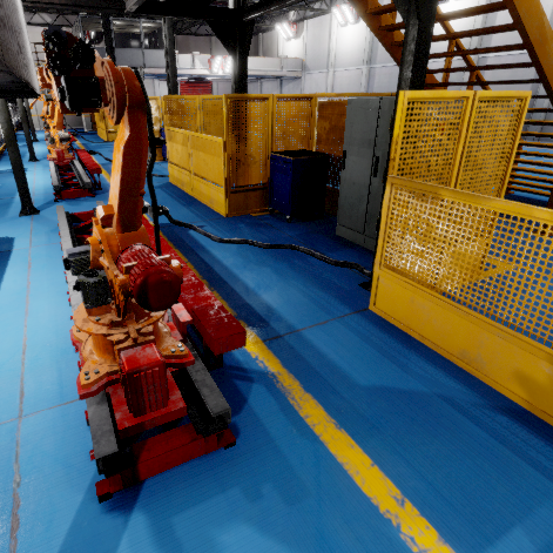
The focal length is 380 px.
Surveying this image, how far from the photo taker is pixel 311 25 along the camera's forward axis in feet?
99.9

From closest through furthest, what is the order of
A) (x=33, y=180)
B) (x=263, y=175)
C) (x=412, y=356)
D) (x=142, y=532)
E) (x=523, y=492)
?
1. (x=142, y=532)
2. (x=523, y=492)
3. (x=412, y=356)
4. (x=263, y=175)
5. (x=33, y=180)

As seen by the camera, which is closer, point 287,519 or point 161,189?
point 287,519

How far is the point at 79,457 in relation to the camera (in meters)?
2.49

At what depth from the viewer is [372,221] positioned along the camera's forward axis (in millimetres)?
5776

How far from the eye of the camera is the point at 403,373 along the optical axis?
3.40 meters

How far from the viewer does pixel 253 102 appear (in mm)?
6814

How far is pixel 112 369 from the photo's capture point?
8.41ft

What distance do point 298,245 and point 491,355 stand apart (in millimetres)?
3201

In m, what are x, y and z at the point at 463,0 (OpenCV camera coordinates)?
(9.86, -14.77, 20.31)

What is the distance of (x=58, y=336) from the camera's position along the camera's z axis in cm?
368

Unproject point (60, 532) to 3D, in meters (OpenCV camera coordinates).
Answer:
(-1.21, 1.42, 2.06)

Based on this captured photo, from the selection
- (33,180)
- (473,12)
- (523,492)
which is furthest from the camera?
(33,180)

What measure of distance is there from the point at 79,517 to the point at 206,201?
6.89 m

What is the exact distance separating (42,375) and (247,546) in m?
2.26

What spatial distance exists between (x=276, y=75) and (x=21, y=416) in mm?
34222

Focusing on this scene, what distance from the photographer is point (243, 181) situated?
24.1 ft

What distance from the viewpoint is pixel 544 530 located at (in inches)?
89.3

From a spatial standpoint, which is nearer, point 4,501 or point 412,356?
point 4,501

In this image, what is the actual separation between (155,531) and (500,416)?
100 inches

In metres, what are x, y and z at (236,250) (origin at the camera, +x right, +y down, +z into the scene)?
(-0.65, -0.42, 5.86)

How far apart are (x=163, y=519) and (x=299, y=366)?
163cm

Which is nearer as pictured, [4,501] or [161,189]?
[4,501]
